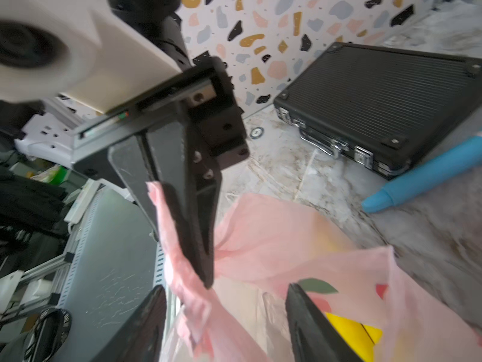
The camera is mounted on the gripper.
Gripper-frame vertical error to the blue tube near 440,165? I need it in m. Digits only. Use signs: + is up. -0.02
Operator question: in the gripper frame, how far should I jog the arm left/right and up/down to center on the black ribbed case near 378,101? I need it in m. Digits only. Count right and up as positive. [0.26, 0.05]
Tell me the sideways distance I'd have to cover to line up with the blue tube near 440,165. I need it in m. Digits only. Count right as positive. 0.30
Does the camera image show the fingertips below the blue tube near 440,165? yes
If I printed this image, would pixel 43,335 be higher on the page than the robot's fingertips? no
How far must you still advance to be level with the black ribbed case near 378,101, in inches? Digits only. 12
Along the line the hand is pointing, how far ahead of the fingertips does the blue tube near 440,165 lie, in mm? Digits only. 203
